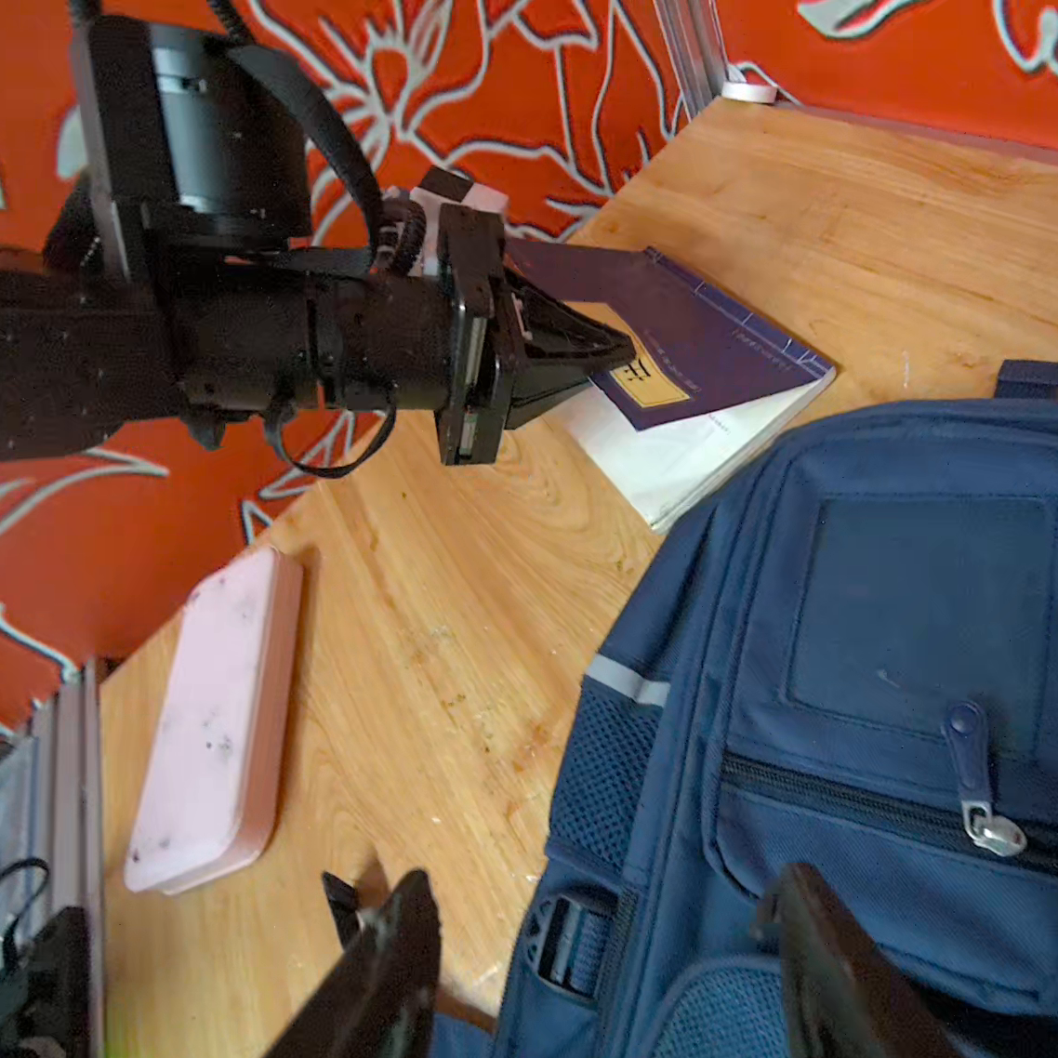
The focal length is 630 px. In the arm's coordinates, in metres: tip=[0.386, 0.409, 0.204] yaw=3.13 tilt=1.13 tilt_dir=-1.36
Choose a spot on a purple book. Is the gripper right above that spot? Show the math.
Purple book: at (703, 328)
Spot straight below the gripper: (815, 960)
Gap right in the image ≈ -0.006 m
Gap up in the image ≈ 0.321 m
Image right, in the arm's axes = (cos(yaw), sin(yaw)) = (cos(3.13), sin(3.13)) = (-1.000, 0.012)
Image up, in the arm's axes = (-sin(yaw), cos(yaw)) = (-0.012, -1.000)
Move = gap right × image right + gap up × image up = -0.006 × (-1.000, 0.012) + 0.321 × (-0.012, -1.000) = (0.002, -0.321) m
Goal = tip + move = (0.386, 0.409) + (0.002, -0.321) = (0.388, 0.088) m
Length of the move = √(0.002² + (-0.321)²) = 0.321 m
Lined up (within 0.02 m)? 0.321 ≥ 0.02, so no
